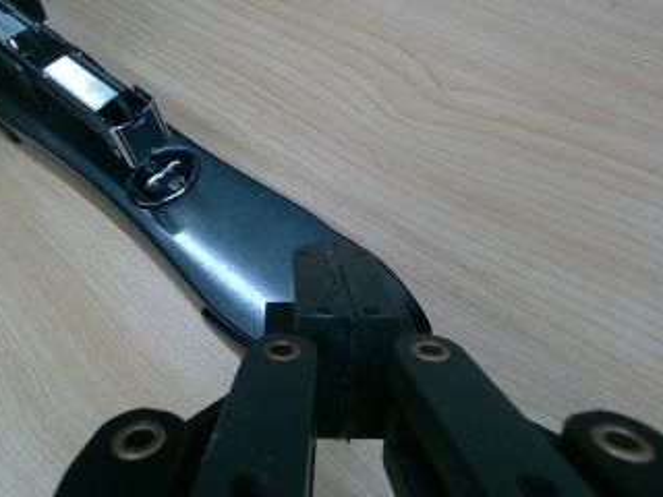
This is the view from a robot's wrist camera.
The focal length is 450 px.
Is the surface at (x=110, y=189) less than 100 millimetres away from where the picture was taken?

No

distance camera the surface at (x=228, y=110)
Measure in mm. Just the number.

202

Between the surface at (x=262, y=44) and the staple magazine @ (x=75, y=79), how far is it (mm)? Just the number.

101

